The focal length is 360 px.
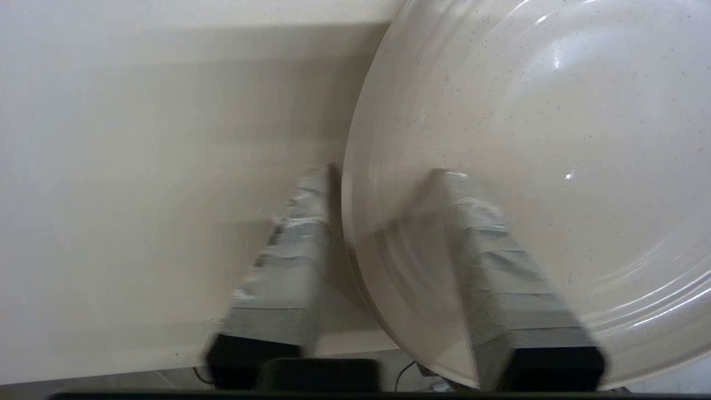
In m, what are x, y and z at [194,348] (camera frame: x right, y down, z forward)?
(-0.077, 0.068, 0.169)

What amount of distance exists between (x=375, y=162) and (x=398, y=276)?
0.051 meters

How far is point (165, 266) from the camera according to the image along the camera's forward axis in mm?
148

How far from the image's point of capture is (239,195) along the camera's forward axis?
0.452 ft

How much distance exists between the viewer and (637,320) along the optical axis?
0.185m

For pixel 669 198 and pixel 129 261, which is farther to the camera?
pixel 669 198

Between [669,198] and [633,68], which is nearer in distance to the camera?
[633,68]

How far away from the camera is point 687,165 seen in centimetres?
16.5

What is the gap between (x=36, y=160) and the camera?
4.84 inches

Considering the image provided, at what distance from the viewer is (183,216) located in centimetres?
13.9

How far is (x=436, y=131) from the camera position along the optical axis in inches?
5.67

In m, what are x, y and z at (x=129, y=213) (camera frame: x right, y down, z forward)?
(-0.086, 0.003, 0.136)

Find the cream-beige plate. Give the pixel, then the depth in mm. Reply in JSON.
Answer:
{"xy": [527, 139], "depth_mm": 157}

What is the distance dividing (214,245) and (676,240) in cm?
22.0

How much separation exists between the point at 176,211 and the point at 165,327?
61 millimetres

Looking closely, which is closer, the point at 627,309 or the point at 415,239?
the point at 415,239

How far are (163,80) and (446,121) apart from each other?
10.2 centimetres

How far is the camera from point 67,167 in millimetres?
125
